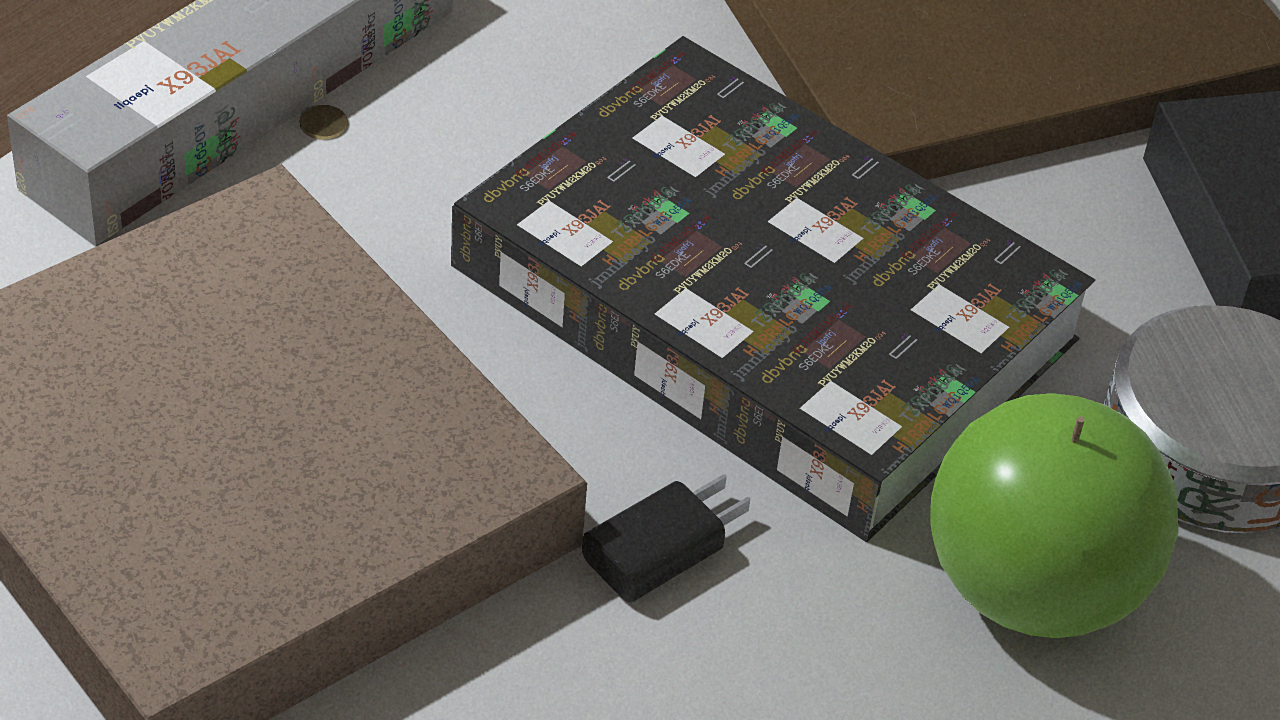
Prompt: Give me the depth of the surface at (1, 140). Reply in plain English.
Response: The camera is 192.1 centimetres from the surface at (1, 140).

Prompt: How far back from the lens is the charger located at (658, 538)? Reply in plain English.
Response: It's about 89.3 centimetres away.

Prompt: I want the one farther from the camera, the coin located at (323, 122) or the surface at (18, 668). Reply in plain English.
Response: The coin located at (323, 122), by depth.

